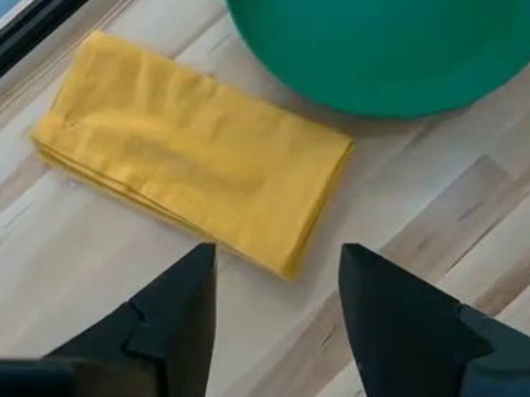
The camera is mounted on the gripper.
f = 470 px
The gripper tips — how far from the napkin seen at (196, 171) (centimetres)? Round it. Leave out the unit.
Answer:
25
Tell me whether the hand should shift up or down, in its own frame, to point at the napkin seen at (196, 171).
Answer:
down
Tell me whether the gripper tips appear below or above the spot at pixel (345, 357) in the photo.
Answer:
above
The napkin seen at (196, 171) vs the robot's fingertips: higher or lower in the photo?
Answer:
higher
